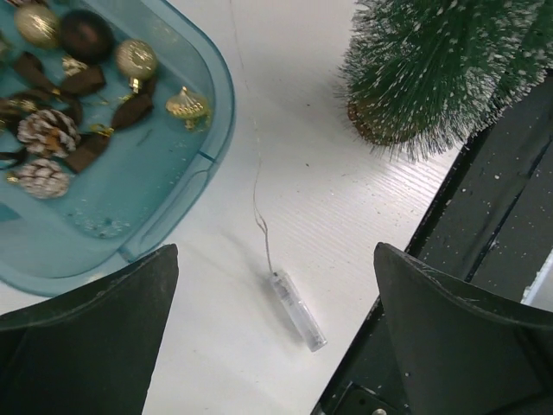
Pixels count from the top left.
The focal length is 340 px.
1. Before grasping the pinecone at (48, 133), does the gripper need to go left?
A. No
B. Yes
B.
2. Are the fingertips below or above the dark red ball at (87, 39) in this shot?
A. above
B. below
B.
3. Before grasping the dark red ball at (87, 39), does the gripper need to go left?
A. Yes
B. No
A.
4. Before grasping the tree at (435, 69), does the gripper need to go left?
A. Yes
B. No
B.
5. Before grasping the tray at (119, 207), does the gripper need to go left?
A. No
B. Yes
B.
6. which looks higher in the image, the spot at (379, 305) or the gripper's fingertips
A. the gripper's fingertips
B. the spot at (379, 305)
A.
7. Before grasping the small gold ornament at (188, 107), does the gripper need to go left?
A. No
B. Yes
B.
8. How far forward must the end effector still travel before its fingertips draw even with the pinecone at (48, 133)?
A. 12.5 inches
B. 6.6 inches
B.
